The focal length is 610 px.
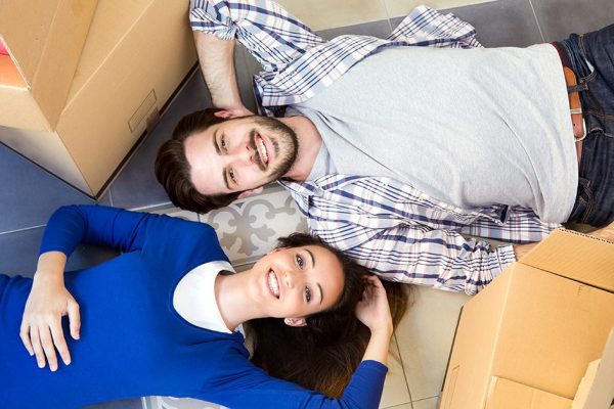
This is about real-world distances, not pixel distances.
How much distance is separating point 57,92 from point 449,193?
0.86 m

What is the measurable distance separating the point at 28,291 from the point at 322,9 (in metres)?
1.12

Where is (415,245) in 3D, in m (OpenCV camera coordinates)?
(0.26, 0.10, 1.45)

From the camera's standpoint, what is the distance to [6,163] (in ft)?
5.25

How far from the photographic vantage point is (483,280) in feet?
4.85

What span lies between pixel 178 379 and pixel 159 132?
0.69m

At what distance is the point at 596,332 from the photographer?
1.17 m

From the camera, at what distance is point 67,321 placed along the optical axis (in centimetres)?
127

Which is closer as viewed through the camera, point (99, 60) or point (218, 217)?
point (99, 60)

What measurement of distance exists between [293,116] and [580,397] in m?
0.88

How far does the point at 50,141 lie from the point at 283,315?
0.60 metres

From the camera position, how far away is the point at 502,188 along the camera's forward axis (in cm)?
143

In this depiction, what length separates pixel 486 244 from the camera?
1.54 meters

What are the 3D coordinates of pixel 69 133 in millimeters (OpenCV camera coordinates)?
(-473, -141, 1221)

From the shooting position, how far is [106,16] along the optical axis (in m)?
1.22

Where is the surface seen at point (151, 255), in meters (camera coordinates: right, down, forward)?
(-0.33, 0.11, 1.32)

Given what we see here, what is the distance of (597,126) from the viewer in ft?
4.63

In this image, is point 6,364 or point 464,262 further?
point 464,262

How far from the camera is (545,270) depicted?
1192 mm

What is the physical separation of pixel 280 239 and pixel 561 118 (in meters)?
0.72

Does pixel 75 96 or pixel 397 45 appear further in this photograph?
pixel 397 45
